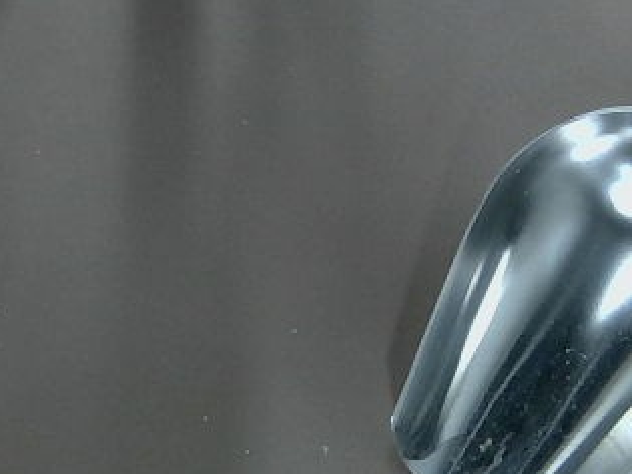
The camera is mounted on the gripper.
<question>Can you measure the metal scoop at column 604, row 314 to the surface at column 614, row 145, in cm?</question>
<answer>5.5</answer>
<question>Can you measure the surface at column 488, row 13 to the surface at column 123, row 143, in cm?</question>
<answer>14.1</answer>
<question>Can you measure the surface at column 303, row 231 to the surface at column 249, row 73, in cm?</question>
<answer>6.1</answer>
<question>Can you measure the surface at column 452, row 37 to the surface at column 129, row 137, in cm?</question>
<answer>12.3</answer>
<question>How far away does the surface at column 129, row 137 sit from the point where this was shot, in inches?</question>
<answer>13.2</answer>
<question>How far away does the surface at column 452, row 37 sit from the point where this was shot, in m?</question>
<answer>0.338</answer>
